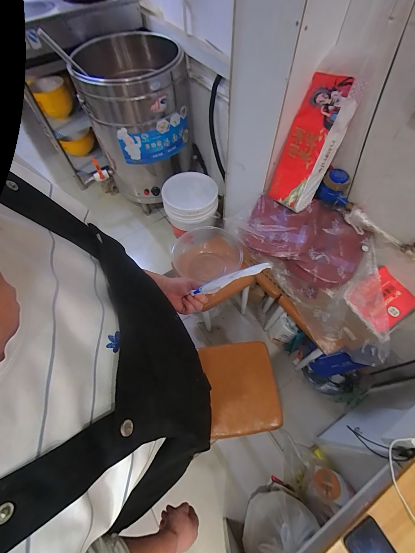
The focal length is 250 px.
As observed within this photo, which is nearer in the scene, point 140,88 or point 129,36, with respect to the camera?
point 140,88

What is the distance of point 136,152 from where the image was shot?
128.7 centimetres

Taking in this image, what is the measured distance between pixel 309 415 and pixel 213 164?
5.011 feet

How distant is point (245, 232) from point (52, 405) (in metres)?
0.798

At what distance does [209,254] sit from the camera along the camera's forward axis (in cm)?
117.7

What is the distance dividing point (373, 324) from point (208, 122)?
4.151 feet

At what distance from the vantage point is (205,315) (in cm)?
120.4

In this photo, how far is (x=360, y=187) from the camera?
855 mm

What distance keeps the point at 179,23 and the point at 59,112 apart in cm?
84.3

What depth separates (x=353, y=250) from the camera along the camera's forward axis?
2.825 feet

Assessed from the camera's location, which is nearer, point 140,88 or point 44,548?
point 44,548

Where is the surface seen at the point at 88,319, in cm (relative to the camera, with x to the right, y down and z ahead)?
(-11.0, 3.9, 23.1)

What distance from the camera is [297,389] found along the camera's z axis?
1315mm

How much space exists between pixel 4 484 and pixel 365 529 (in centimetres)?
65.2

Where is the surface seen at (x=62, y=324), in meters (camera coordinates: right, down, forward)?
(-0.121, 0.040, 0.209)

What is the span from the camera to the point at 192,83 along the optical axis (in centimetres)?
129.7

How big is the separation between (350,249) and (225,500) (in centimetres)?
116.7

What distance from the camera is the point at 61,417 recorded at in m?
0.188

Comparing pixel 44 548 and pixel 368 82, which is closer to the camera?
pixel 44 548

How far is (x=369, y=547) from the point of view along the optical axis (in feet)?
1.548

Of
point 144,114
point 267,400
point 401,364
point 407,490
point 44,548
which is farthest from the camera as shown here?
point 144,114

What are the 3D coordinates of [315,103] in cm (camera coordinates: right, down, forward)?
(30.7, -49.0, 71.2)

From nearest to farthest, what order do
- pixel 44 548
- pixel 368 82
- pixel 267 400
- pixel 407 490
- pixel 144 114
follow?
pixel 44 548
pixel 407 490
pixel 368 82
pixel 267 400
pixel 144 114
